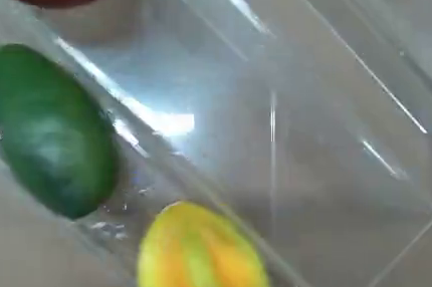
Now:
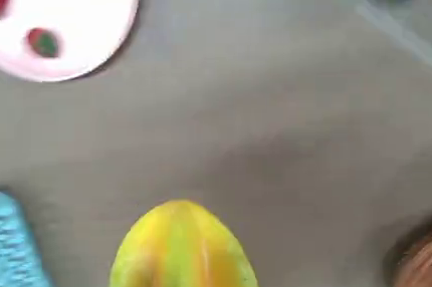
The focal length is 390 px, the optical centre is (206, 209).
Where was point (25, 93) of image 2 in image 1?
out of view
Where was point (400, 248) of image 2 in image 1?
out of view
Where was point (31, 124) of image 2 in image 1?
out of view
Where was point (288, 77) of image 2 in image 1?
out of view
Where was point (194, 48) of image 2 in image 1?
out of view
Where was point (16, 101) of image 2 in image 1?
out of view
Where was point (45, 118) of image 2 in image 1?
out of view
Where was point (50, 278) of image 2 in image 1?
out of view
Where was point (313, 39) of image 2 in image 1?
out of view
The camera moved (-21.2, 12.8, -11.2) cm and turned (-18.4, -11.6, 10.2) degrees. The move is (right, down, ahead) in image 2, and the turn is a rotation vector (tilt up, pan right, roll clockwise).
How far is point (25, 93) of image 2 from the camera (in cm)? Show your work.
In image 1: out of view, so can't triangulate
Depth by eye ≈ 44.4 cm
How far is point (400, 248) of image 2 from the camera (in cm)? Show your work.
In image 1: out of view, so can't triangulate
Depth by eye ≈ 50.3 cm
